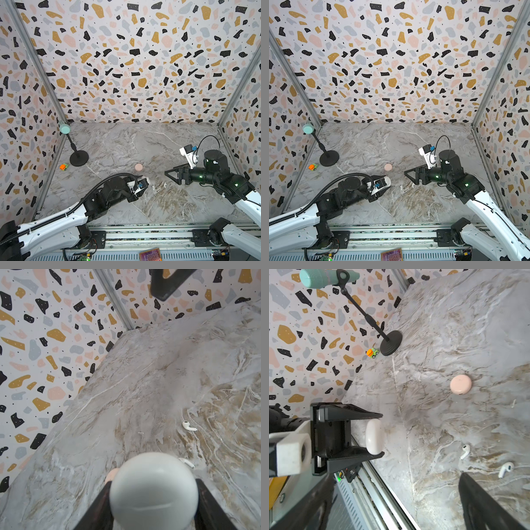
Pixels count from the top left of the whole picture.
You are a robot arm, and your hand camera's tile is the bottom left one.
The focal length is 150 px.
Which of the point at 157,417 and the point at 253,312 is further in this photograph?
the point at 253,312

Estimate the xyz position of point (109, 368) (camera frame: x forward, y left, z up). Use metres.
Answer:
(0.658, 0.085, 0.122)

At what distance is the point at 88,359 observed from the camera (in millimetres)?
717

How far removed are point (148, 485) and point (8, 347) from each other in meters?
0.633

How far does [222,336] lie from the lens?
0.400 meters

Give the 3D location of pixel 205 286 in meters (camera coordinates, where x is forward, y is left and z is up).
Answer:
(0.537, -0.286, 0.400)

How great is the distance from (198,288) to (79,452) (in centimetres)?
69.1

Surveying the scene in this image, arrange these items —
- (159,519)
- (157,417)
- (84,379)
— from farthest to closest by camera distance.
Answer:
(84,379)
(157,417)
(159,519)

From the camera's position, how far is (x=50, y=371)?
0.618m

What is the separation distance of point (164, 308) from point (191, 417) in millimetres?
575

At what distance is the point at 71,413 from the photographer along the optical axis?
595 mm

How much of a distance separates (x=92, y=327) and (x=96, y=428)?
18.60 inches

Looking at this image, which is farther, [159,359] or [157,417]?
[159,359]

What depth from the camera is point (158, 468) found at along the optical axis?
7.0cm

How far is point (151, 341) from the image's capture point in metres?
0.605

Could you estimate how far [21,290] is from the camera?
21.51 inches

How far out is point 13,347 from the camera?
21.32 inches
